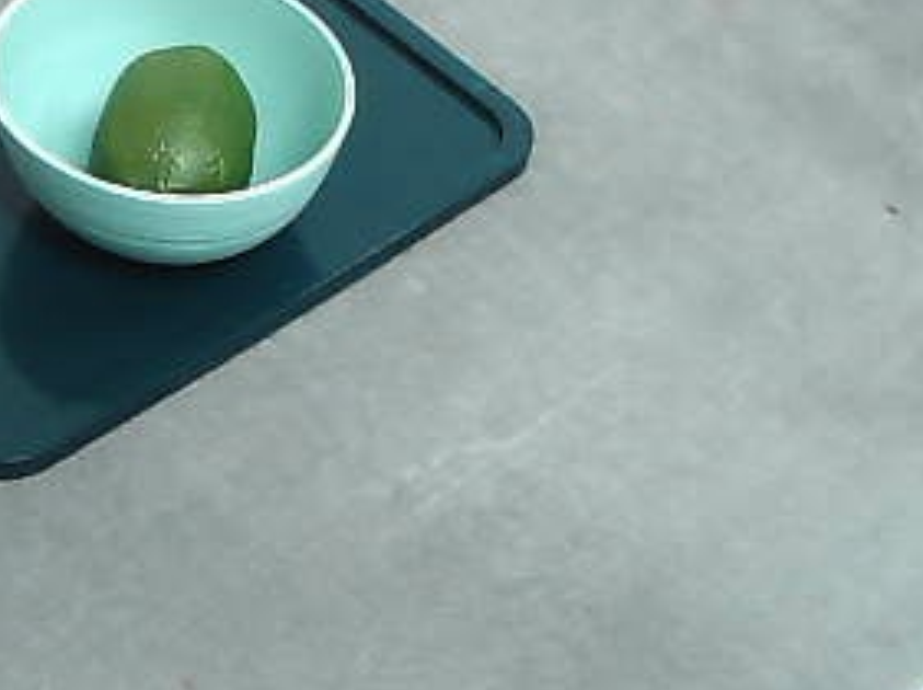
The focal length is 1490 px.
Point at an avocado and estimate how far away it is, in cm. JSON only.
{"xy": [175, 119], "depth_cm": 50.2}
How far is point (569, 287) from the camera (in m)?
0.543
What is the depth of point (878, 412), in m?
0.528
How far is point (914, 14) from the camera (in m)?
0.676
